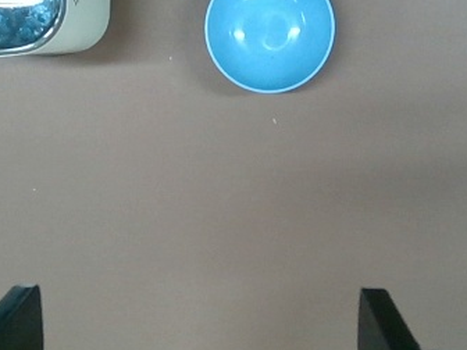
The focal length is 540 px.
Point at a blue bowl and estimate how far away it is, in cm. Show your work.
Pixel: (271, 17)
Edges: (205, 27), (334, 27)
Apparent size = 334 - 205 = 129 px
Physical size ≈ 13.8 cm
Distance = focal length · physical size / apparent size = 540 · 13.8 / 129 = 57.8 cm
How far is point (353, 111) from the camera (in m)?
0.626
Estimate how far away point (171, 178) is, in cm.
63.9
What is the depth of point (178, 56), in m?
0.623
